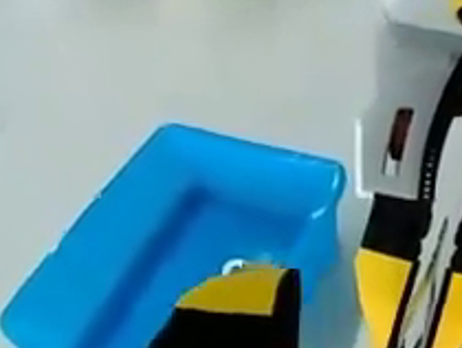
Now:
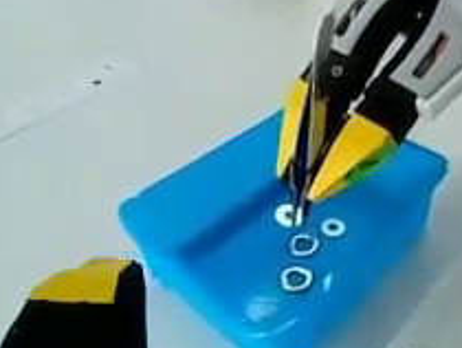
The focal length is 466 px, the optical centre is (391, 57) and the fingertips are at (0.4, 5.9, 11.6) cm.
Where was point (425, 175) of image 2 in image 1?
[321, 184]
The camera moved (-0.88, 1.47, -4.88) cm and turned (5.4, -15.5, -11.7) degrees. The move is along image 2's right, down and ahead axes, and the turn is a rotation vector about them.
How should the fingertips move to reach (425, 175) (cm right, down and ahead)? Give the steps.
In image 1: (321, 184)
Lens distortion: small
Without the rotation = (321, 184) rotated by (-5.4, 15.5, 11.7) degrees = (417, 226)
Parallax in y = 226 - 175 = 51 px
Pixels from centre = 226 - 57 = 169 px
Depth = (focal length × move down - pixels from centre × move ahead) / parallax = (466 × 1.47 - 169 × (-4.88)) / 51 = (685.02 - (-824.72)) / 51 = 1509.74 / 51 = 29.6 cm
Right of the camera = (x - centre x) × depth / focal length = (425 - 391) × 29.6 / 466 = 2.2 cm
Down from the camera = (y - centre y) × depth / focal length = (175 - 57) × 29.6 / 466 = 7.5 cm
Offset = (right, down, depth) - fingertips = (2.2, 7.5, 29.6) - (0.4, 5.9, 11.6) = (1.8, 1.6, 18.0) cm
Is that point where the fingertips would close? no
